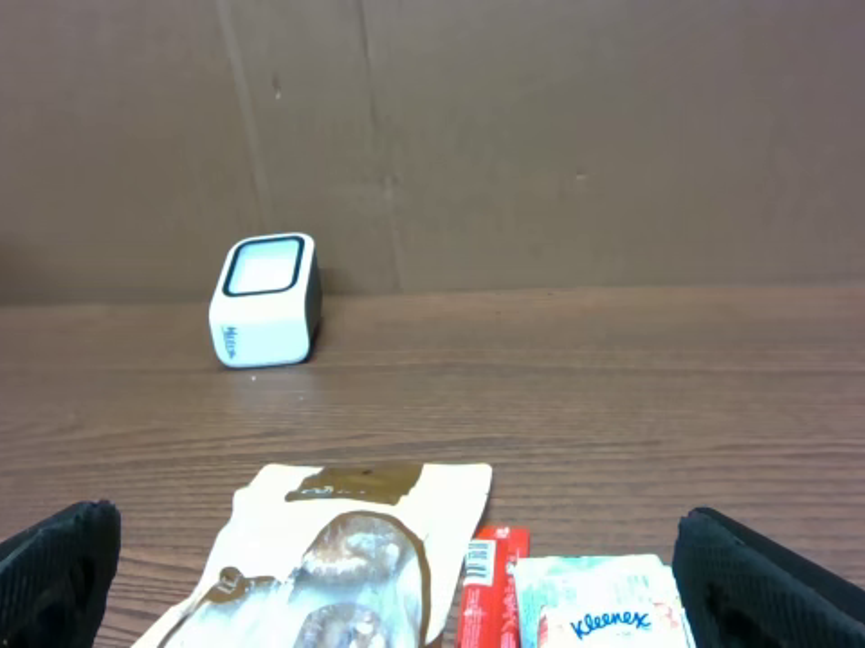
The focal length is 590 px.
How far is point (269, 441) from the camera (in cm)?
43.5
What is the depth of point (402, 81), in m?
0.564
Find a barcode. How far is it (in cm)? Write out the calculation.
Position in the image: (482, 548)
Endpoints: (478, 583), (481, 540)
Size in the image = √((481 - 478)² + (583 - 540)²) = 43 px
Physical size ≈ 2.3 cm
Depth = focal length · physical size / size in the image = 590 · 2.3 / 43 = 31.6 cm
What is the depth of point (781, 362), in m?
0.442
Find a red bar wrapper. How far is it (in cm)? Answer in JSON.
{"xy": [489, 612], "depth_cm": 27.2}
